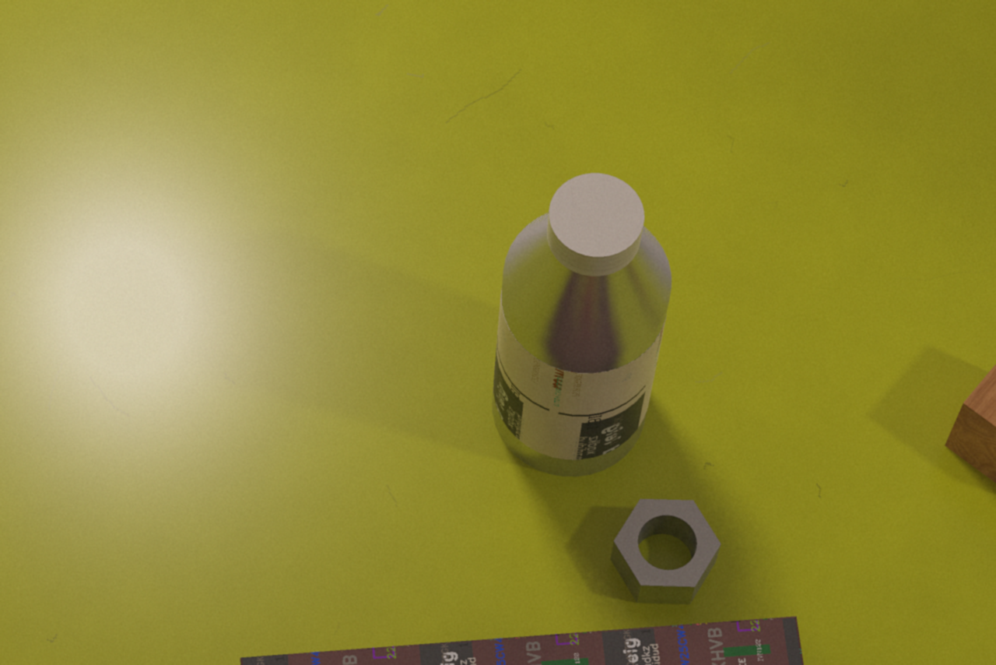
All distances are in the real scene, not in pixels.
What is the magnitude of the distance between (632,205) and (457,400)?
150 mm

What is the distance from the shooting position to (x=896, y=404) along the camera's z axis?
1011 mm

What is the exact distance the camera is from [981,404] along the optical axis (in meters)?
0.97

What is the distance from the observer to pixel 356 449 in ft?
3.26

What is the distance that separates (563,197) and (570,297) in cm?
3.3

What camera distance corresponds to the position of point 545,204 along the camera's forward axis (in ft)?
3.42

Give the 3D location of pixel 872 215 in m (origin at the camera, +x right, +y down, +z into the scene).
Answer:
(0.140, -0.044, 1.046)

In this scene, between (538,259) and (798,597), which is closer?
(538,259)

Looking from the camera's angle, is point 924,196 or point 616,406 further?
point 924,196

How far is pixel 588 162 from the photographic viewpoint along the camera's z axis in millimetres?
1052

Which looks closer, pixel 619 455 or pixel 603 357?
pixel 603 357

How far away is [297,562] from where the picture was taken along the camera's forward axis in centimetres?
97.5

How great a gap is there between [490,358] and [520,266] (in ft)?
0.36

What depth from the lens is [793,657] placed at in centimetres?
92.7

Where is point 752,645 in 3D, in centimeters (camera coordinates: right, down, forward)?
(8.4, 10.4, 92.8)

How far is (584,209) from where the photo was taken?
88.1cm

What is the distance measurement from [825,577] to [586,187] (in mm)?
184
